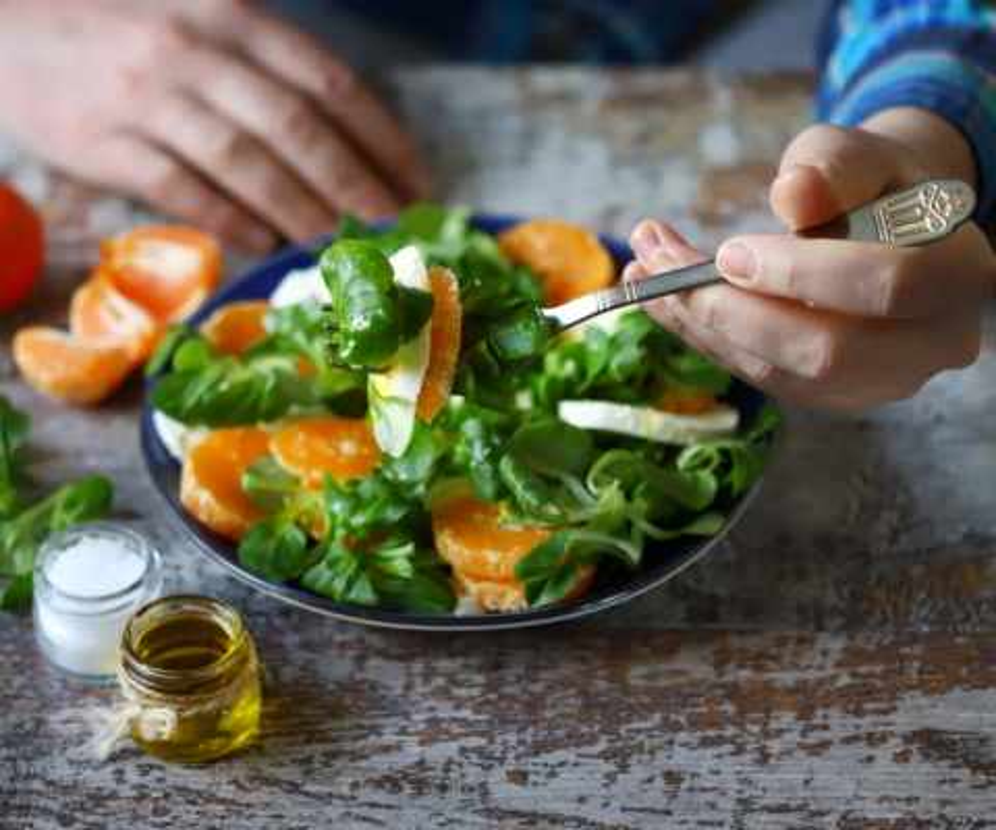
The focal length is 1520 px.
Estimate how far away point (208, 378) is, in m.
0.53
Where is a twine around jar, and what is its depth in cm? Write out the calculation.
Location: (158, 708)
Edges: (84, 745), (258, 675)
Size in pixels = √((258 - 84)² + (745 - 675)²) = 188 px
Physical size ≈ 5.6 cm
Depth = focal length × physical size / size in pixels = 1520 × 5.6 / 188 = 45.3 cm
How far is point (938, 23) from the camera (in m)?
0.65
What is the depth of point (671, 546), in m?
0.50
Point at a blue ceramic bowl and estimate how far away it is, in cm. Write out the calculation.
Location: (297, 596)
Edges: (142, 422), (702, 552)
Size in pixels = √((702 - 142)² + (552 - 422)²) = 575 px
Physical size ≈ 18.8 cm
Depth = focal length × physical size / size in pixels = 1520 × 18.8 / 575 = 49.7 cm
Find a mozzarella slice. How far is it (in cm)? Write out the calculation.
Location: (650, 422)
Edges: (559, 413), (735, 428)
Size in pixels = √((735 - 559)² + (428 - 413)²) = 177 px
Physical size ≈ 6.0 cm
Depth = focal length × physical size / size in pixels = 1520 × 6.0 / 177 = 51.5 cm
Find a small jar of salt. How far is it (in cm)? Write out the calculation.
Location: (92, 596)
Edges: (65, 675), (113, 523)
Size in pixels = √((113 - 65)² + (675 - 523)²) = 159 px
Physical size ≈ 5.0 cm
Depth = focal length × physical size / size in pixels = 1520 × 5.0 / 159 = 47.8 cm
